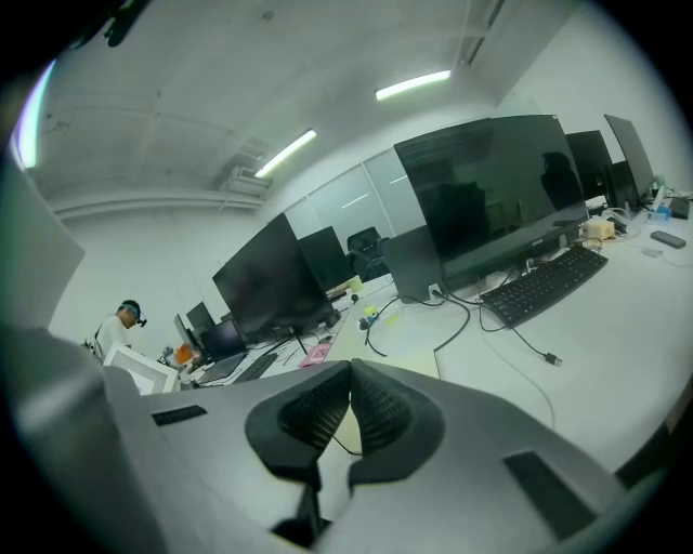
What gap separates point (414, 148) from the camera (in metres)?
0.331

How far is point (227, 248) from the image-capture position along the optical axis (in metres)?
2.859

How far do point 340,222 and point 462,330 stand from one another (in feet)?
10.319

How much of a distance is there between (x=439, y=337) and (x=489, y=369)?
0.516 ft

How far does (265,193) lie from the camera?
350.9 centimetres

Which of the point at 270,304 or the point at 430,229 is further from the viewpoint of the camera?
the point at 270,304

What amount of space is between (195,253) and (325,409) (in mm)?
3445

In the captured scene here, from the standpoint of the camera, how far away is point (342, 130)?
2.655m

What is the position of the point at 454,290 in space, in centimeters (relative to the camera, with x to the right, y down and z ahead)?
(37.3, 4.2, 52.7)

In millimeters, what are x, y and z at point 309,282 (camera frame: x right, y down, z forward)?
(-131, 14, 539)

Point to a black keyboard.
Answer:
(541,285)

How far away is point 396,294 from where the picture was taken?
78.6cm

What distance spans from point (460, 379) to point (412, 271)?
381 mm

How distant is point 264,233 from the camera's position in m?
0.532

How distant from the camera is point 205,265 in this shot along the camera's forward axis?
234.7 cm

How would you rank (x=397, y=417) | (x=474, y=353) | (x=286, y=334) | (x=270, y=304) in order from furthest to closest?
(x=286, y=334), (x=270, y=304), (x=474, y=353), (x=397, y=417)

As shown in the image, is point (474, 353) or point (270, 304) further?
point (270, 304)

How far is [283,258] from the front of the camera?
53.9 centimetres
